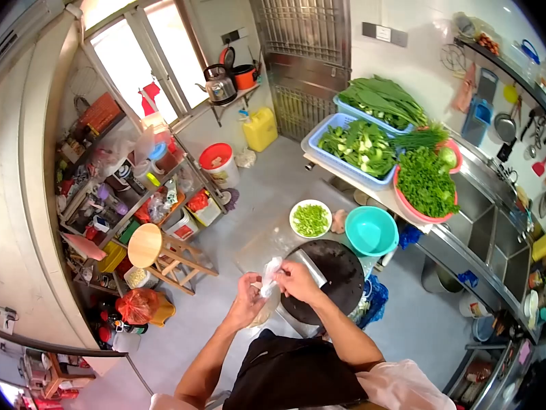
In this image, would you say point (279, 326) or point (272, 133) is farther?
point (272, 133)

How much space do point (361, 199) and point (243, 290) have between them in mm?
1556

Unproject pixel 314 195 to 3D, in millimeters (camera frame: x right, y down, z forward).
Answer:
(217, -52, 1087)

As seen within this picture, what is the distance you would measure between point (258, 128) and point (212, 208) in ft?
2.900

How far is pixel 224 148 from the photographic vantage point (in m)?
1.786

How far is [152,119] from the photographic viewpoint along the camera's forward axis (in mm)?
1191

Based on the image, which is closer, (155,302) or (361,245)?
(361,245)

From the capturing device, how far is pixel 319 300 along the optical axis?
0.425 meters

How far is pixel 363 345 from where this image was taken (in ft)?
1.171

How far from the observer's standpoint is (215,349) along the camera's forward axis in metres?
0.392

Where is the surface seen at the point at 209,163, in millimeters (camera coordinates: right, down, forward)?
(-589, -386, 1857)

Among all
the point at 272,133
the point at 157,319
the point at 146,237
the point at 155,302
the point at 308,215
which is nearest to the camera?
the point at 308,215

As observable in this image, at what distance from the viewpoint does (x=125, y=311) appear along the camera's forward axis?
1.169 meters

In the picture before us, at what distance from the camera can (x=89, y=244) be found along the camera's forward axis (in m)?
0.968

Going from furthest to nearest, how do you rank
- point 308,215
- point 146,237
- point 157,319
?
point 157,319, point 146,237, point 308,215

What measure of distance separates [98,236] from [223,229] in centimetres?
106.2

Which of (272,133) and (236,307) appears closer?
(236,307)

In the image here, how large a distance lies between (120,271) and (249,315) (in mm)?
1698

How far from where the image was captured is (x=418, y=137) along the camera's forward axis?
30.92 inches

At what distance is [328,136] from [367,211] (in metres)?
0.409

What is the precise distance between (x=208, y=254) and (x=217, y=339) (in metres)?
1.398

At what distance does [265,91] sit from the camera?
6.387 feet

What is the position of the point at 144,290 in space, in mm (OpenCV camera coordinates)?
(-966, 646, 1274)
